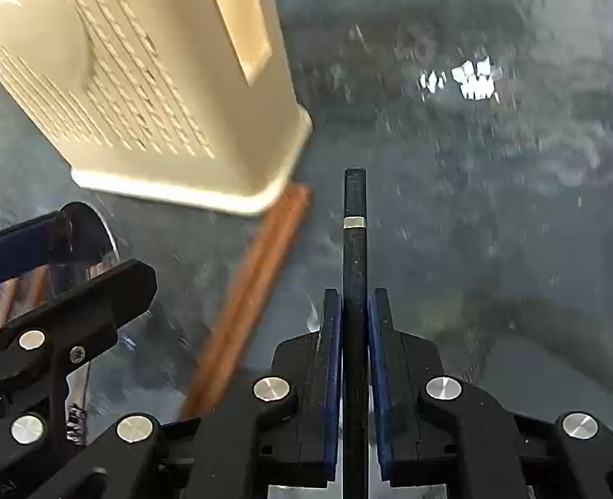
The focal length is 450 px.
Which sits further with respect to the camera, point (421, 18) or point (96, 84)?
point (421, 18)

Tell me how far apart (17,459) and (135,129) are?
0.445 feet

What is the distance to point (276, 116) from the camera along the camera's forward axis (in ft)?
0.583

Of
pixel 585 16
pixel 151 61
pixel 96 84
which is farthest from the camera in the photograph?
pixel 585 16

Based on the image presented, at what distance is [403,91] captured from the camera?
21.1 cm

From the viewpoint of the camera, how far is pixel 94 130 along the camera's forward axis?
17.7 cm

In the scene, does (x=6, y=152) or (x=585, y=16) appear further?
(x=6, y=152)

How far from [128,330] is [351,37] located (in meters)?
0.204

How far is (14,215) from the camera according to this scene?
0.237 m

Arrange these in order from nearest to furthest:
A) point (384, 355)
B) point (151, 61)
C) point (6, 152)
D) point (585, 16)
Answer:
point (384, 355), point (151, 61), point (585, 16), point (6, 152)

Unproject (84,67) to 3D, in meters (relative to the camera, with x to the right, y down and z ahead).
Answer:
(-0.082, -0.062, 0.137)

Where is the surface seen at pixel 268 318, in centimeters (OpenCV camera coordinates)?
(-1.4, 2.6, 16.5)

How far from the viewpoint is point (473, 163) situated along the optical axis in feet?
0.587

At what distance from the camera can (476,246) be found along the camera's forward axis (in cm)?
16.0

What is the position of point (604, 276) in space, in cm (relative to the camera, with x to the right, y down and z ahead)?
(11.0, 1.4, 13.9)

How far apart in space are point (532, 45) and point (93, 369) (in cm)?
27.9

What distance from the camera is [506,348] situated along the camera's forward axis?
0.138 m

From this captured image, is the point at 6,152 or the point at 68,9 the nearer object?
the point at 68,9

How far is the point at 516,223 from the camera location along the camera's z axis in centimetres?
16.0

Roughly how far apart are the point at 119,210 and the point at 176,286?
0.062m

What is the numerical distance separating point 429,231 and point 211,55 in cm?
10.3

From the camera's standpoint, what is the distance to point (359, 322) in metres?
0.118
